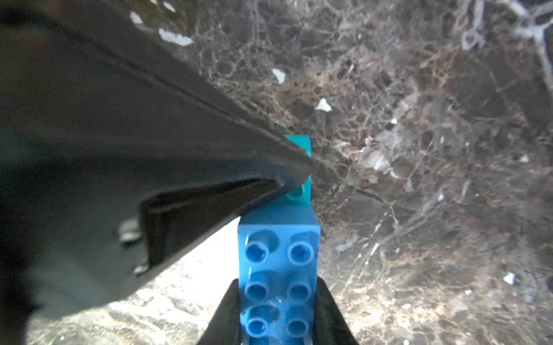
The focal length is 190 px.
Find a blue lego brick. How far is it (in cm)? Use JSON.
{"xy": [279, 231], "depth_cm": 7.4}
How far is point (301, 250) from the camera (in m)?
0.075
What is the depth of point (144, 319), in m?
0.139
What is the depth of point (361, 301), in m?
0.127
